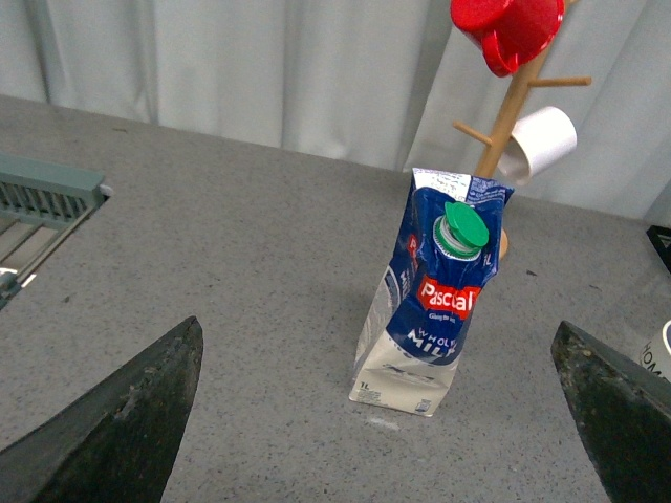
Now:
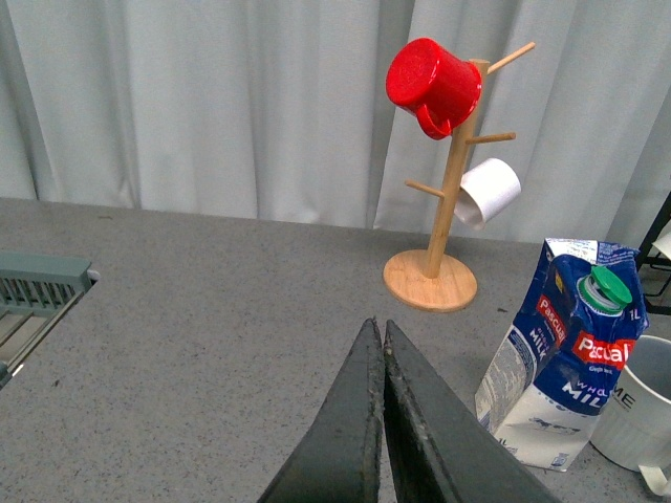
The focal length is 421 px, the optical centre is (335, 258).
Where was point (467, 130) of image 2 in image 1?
[531, 70]
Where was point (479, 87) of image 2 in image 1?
[560, 19]
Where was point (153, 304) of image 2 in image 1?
[168, 228]
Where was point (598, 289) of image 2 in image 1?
moved
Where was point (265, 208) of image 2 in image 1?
[290, 137]
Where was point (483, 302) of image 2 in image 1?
[513, 262]
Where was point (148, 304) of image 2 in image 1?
[162, 227]
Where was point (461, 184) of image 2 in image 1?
[512, 132]
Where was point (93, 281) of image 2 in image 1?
[106, 197]
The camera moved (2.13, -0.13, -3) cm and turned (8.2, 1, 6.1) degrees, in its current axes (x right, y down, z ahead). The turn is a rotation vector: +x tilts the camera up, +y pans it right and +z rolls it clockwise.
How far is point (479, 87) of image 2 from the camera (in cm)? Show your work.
Match in image 1: (560, 19)
Lens distortion: small
With the camera's turn undone = (560, 19) rotated by (-8.2, -1, -6.1) degrees = (514, 75)
Parallax in x = 514 - 479 = 35 px
Pixels from centre = 514 - 335 = 179 px
Depth = (focal length * move right - pixels from centre * move ahead) / parallax = (421 * 2.13 - 179 * (-3)) / 35 = (896.73 - (-537)) / 35 = 1433.73 / 35 = 41.0 cm
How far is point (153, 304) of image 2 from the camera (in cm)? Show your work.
Match in image 1: (168, 228)
Lens distortion: small
With the camera's turn undone = (168, 228) rotated by (-8.2, -1, -6.1) degrees = (160, 307)
Parallax in x = 160 - 153 = 7 px, too small to triangulate
Estimated depth ≈ 51.8 cm
